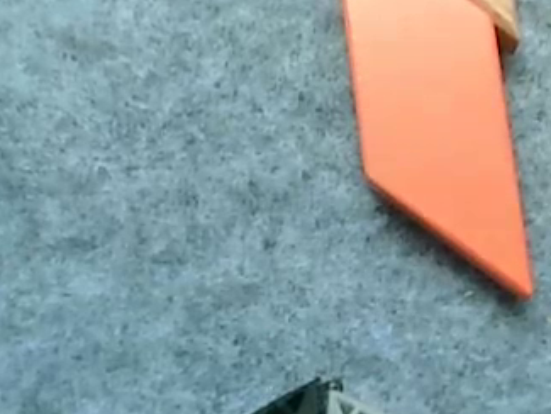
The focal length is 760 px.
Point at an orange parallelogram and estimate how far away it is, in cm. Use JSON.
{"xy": [431, 107], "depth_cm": 12.8}
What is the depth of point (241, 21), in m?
0.139
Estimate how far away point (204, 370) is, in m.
0.135
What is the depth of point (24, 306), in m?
0.135
